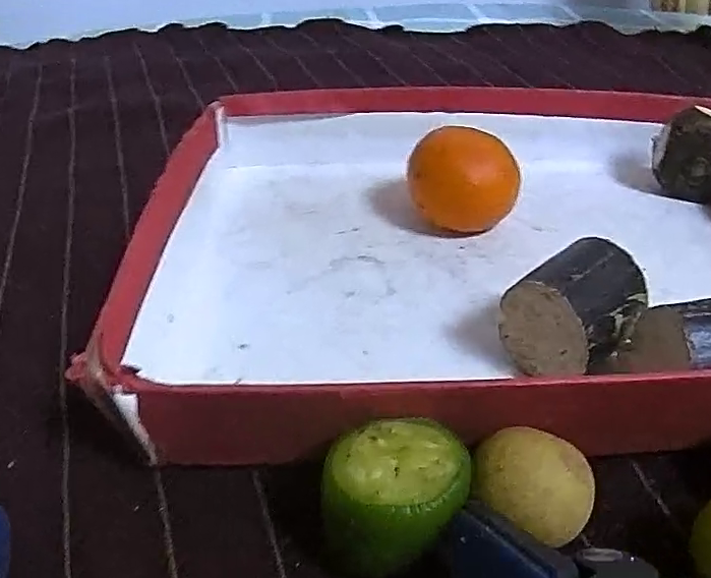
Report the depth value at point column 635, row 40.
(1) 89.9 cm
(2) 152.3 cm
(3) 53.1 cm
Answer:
3
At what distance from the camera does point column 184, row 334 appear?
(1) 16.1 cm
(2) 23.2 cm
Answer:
2
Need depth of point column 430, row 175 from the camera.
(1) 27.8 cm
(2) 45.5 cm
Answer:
1
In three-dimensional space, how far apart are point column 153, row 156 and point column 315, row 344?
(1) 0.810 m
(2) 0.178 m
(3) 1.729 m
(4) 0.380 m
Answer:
2
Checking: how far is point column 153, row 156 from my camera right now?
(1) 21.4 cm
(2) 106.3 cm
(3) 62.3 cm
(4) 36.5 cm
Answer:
4
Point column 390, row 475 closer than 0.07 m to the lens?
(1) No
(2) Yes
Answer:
1
